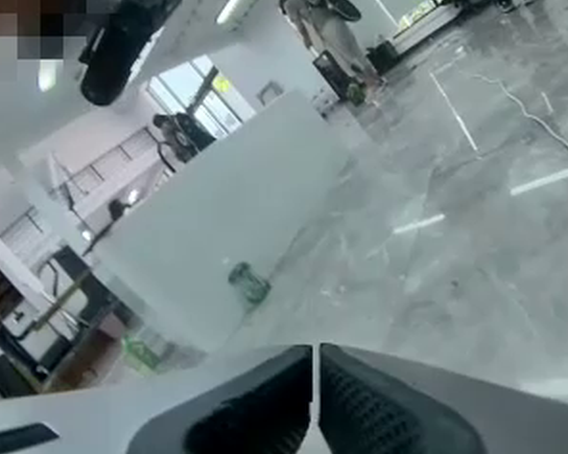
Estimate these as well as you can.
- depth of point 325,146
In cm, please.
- ~166.7cm
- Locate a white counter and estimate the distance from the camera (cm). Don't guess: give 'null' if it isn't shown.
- 208,217, 113.1cm
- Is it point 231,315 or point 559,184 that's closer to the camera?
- point 559,184
